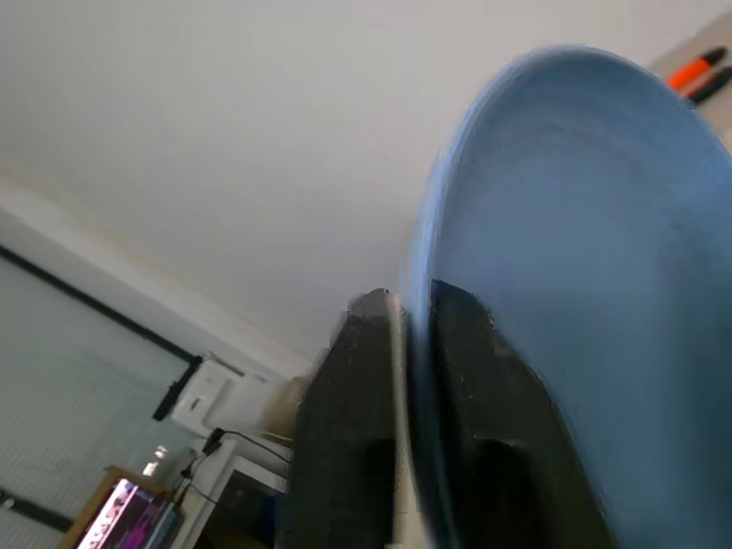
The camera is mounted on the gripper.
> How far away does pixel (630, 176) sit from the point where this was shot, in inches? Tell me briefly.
The z-distance from the camera to pixel (630, 176) is 6.6 inches.
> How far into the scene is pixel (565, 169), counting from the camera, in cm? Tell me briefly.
The camera is separated from pixel (565, 169) by 14.5 centimetres.
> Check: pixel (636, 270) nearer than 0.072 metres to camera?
No.
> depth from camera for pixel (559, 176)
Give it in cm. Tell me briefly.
The depth of pixel (559, 176) is 14.3 centimetres.
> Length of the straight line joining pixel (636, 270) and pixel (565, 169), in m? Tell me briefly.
The direct distance between pixel (636, 270) and pixel (565, 169) works out to 0.056 metres.
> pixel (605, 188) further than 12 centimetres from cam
Yes.
